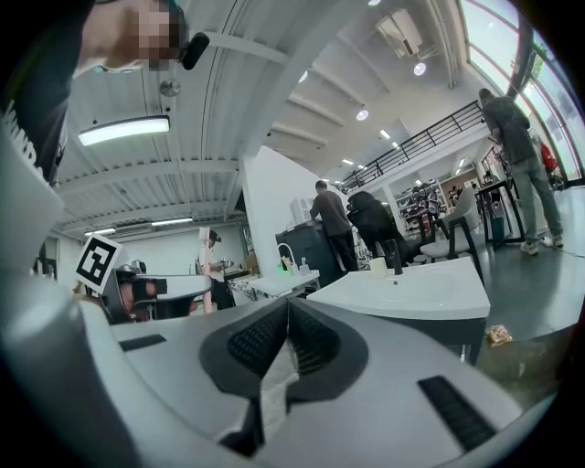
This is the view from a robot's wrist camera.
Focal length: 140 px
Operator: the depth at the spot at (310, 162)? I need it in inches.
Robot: 298.1 inches
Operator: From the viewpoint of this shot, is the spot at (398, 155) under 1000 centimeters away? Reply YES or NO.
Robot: YES
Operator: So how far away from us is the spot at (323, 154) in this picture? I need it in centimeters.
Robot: 702.8 centimeters
